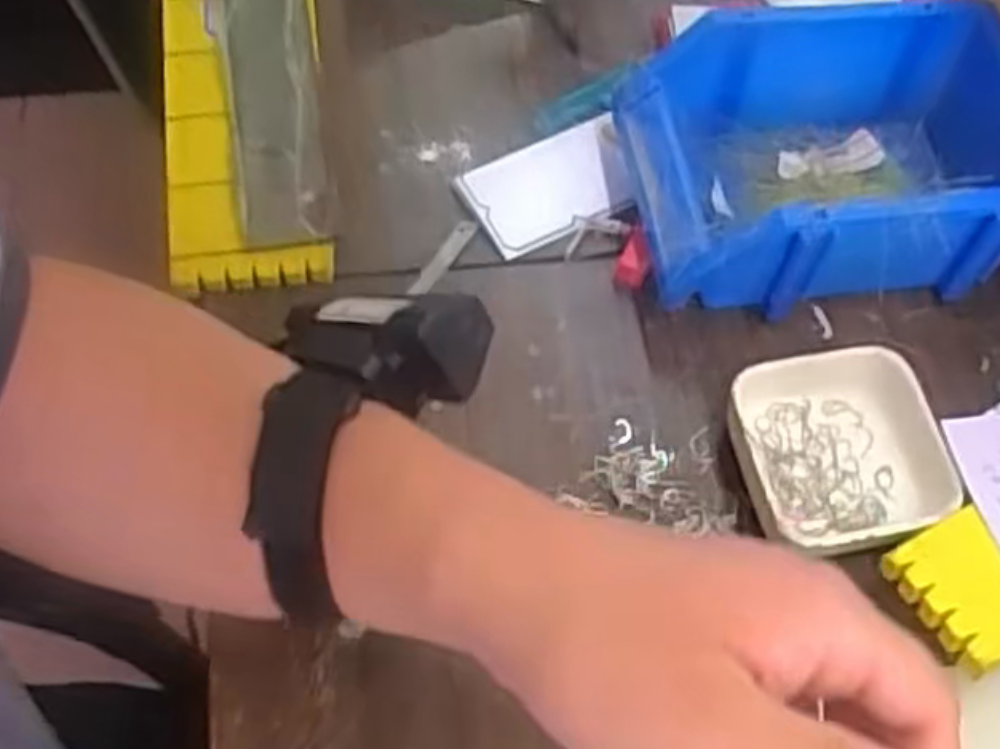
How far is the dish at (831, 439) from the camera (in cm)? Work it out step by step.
Edges: (807, 353), (875, 549)
Physical span ≈ 8.7 cm
Span in pixels = sqrt((875 - 807)^2 + (549 - 353)^2) = 207 px
Focal length ≈ 1100 px
Depth = focal length * physical span / span in pixels = 1100 * 8.7 / 207 = 46.2 cm
